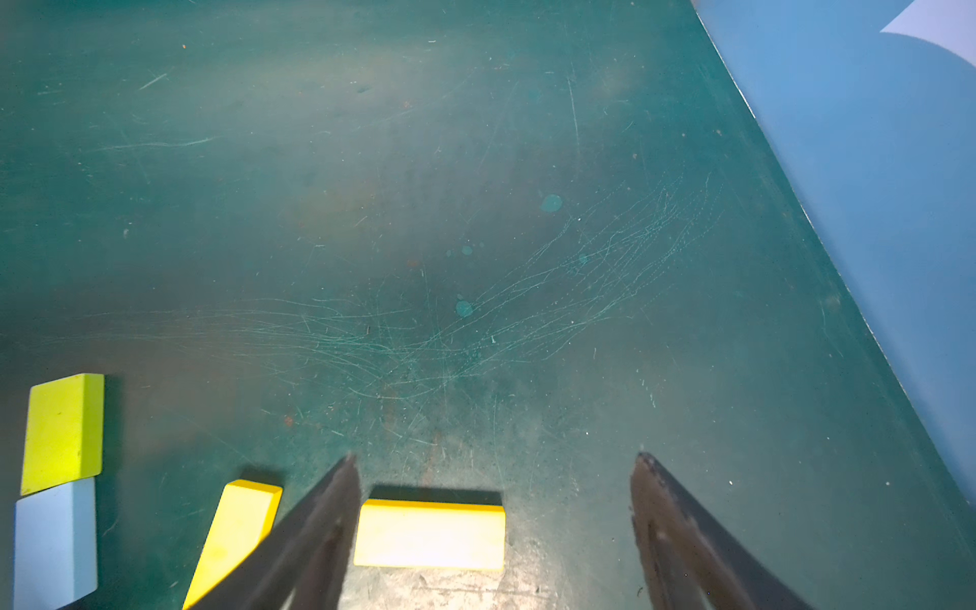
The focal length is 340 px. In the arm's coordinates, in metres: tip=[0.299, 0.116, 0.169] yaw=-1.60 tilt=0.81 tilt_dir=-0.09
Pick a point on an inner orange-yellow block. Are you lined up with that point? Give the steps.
Inner orange-yellow block: at (242, 524)
Going straight down, the gripper lands at: (474, 447)
Offset right in the picture ≈ -0.144 m
Offset up in the picture ≈ -0.041 m
Picture right, in the arm's axes = (cos(yaw), sin(yaw)) = (cos(-1.60), sin(-1.60)) = (-0.029, -1.000)
Picture up, in the arm's axes = (-sin(yaw), cos(yaw)) = (1.000, -0.029)
Move = offset right * picture right + offset up * picture up = -0.144 * (-0.029, -1.000) + (-0.041) * (1.000, -0.029) = (-0.037, 0.145) m
New position = tip + move = (0.299, 0.116) + (-0.037, 0.145) = (0.262, 0.261) m
Distance to move = sqrt((-0.037)^2 + 0.145^2) = 0.150 m
Lined up (within 0.02 m)? 0.150 >= 0.02, so no
